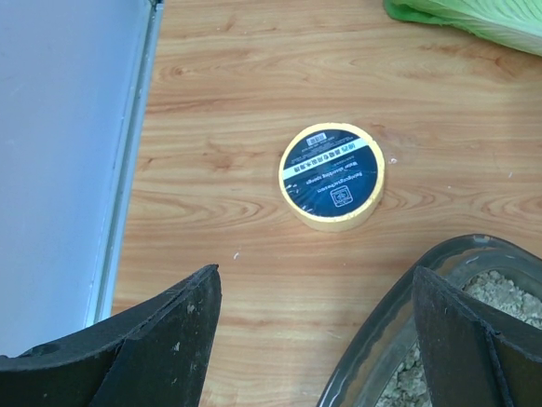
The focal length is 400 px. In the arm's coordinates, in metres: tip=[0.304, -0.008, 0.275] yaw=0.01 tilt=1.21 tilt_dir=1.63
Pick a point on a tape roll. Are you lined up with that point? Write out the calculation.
Tape roll: at (332, 167)
Spot straight below the gripper: (351, 327)
Gap right in the image ≈ -0.012 m
Gap up in the image ≈ 0.152 m
Image right, in the arm's axes = (cos(yaw), sin(yaw)) = (cos(0.01), sin(0.01)) = (1.000, 0.010)
Image up, in the arm's axes = (-sin(yaw), cos(yaw)) = (-0.010, 1.000)
Move = gap right · image right + gap up · image up = -0.012 · (1.000, 0.010) + 0.152 · (-0.010, 1.000) = (-0.014, 0.152) m
Goal = tip + move = (0.304, -0.008) + (-0.014, 0.152) = (0.290, 0.144) m
Length of the move = √((-0.014)² + 0.152²) = 0.153 m
Lined up (within 0.02 m)? 0.153 ≥ 0.02, so no
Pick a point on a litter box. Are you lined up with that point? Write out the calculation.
Litter box: at (469, 255)
Spot straight below the gripper: (351, 327)
Gap right in the image ≈ 0.096 m
Gap up in the image ≈ 0.046 m
Image right, in the arm's axes = (cos(yaw), sin(yaw)) = (cos(0.01), sin(0.01)) = (1.000, 0.010)
Image up, in the arm's axes = (-sin(yaw), cos(yaw)) = (-0.010, 1.000)
Move = gap right · image right + gap up · image up = 0.096 · (1.000, 0.010) + 0.046 · (-0.010, 1.000) = (0.096, 0.047) m
Goal = tip + move = (0.304, -0.008) + (0.096, 0.047) = (0.400, 0.039) m
Length of the move = √(0.096² + 0.047²) = 0.107 m
Lined up (within 0.02 m)? 0.107 ≥ 0.02, so no
